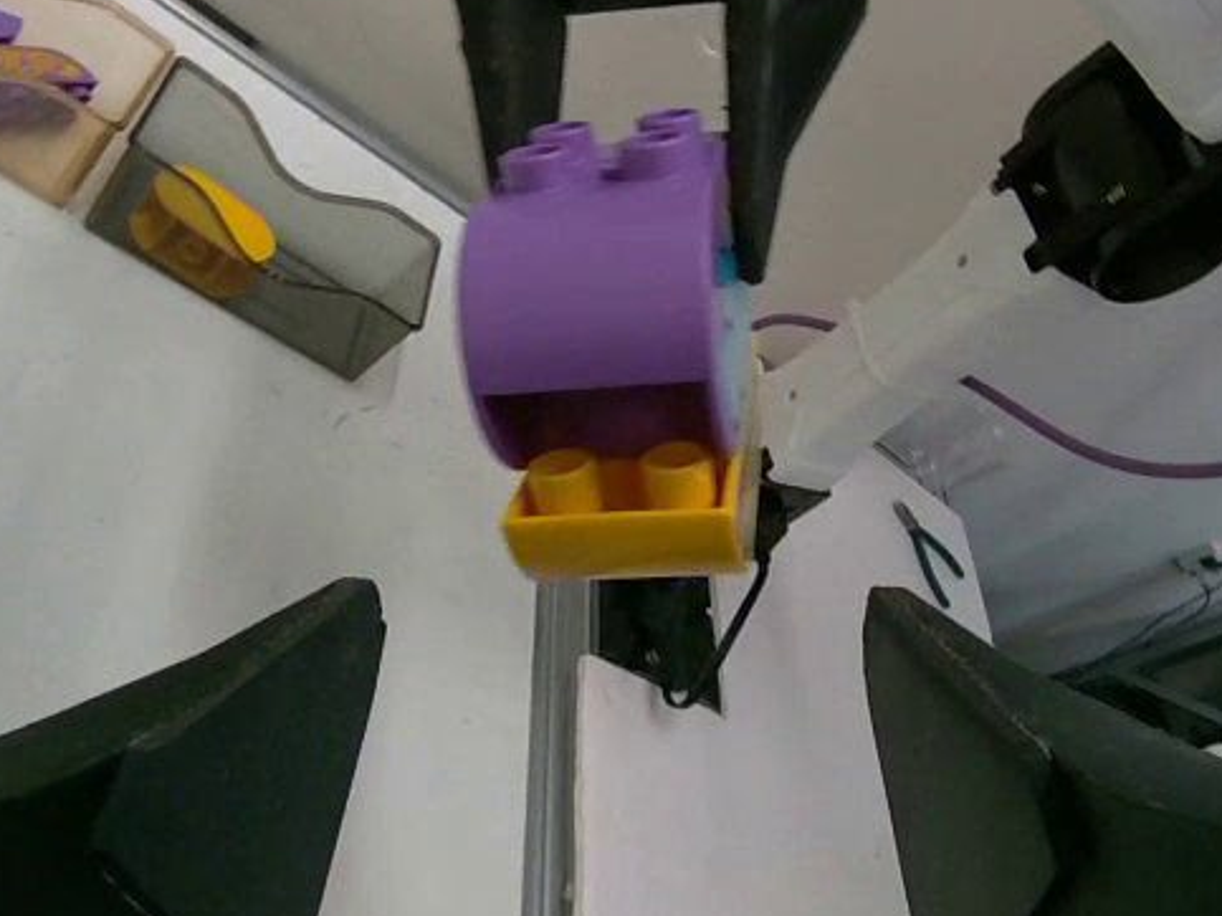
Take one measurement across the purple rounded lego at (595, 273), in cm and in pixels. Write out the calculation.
Physical span ≈ 4.8 cm
Endpoints: (579, 124), (616, 456)
Span in the image = √((616 - 579)² + (456 - 124)²) = 334 px
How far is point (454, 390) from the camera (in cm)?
62.7
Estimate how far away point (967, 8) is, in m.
0.700
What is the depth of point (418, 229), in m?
0.569
